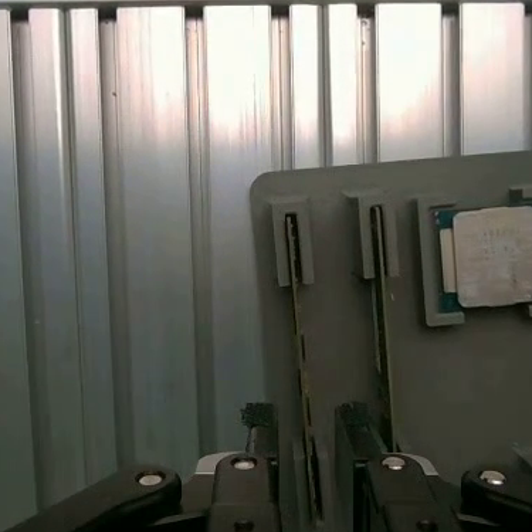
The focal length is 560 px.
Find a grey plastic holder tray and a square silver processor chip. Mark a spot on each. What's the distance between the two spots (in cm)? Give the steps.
Grey plastic holder tray: at (488, 380), depth: about 26.1 cm
Square silver processor chip: at (501, 253), depth: about 24.6 cm
Difference across the image: about 6.0 cm
Depth difference = 26.1 - 24.6 = 1.5 cm
Straight-line distance = sqrt(difference across the image^2 + depth difference^2) = sqrt(6.0^2 + 1.5^2) = 6.2 cm
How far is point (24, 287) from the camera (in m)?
0.26
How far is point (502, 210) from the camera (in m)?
0.24
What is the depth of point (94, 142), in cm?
25.9
